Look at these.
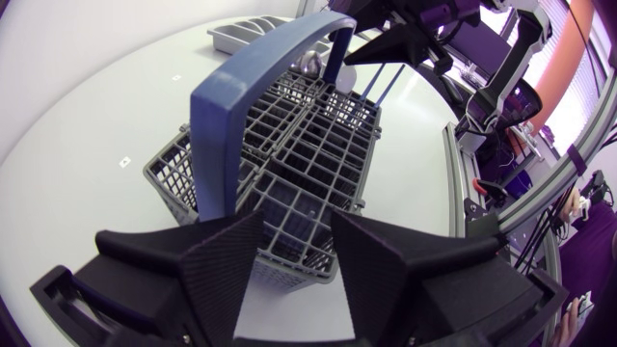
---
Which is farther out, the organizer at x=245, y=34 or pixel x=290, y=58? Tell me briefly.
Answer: Farther: the organizer at x=245, y=34
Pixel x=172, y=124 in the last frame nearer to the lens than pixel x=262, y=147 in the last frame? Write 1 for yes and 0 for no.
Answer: 0
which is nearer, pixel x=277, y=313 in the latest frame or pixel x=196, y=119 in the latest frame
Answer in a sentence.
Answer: Pixel x=196, y=119 in the latest frame is closer to the camera.
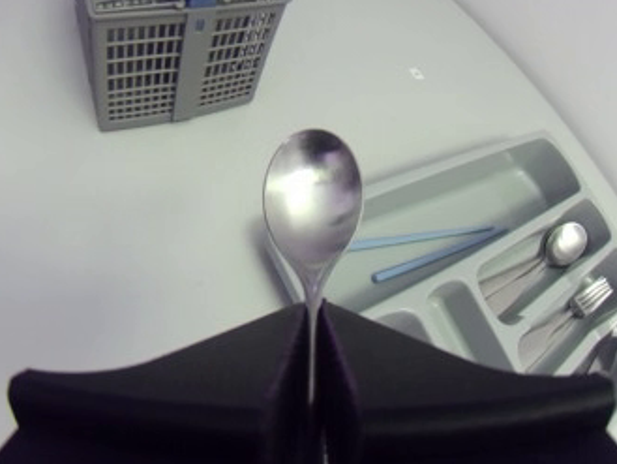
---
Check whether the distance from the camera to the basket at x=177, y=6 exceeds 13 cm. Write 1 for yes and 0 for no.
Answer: 1
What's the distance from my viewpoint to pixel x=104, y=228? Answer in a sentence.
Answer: Pixel x=104, y=228 sits about 28.1 cm away.
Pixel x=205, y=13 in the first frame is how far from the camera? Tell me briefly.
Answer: About 63.9 cm.
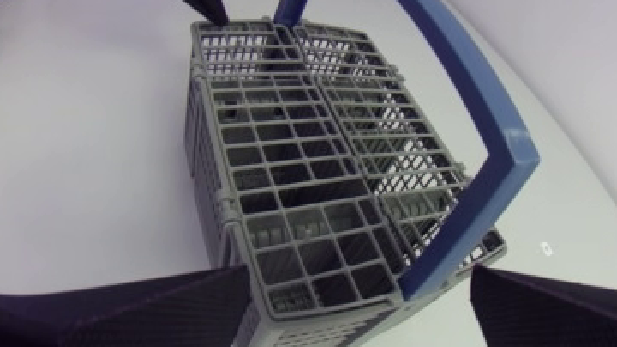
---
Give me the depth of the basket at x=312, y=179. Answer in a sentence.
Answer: That's 19.6 cm.
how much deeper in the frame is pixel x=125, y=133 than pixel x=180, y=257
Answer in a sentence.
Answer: The gap is 5.5 cm.
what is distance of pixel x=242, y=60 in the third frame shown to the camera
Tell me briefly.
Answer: Roughly 24.6 cm from the viewpoint.
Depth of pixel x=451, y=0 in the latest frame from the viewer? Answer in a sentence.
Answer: Pixel x=451, y=0 in the latest frame sits about 82.2 cm away.
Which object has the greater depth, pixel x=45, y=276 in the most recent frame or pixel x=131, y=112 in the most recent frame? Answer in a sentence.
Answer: It's pixel x=131, y=112 in the most recent frame.
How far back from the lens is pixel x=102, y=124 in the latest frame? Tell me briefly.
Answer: About 32.9 cm from the camera.
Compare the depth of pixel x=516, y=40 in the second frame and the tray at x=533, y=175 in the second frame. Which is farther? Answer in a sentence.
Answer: Pixel x=516, y=40 in the second frame is further away.
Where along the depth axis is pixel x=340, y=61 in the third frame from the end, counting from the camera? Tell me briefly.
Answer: Depth: 23.0 cm.
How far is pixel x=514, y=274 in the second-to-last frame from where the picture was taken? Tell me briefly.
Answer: Depth: 37.3 cm.
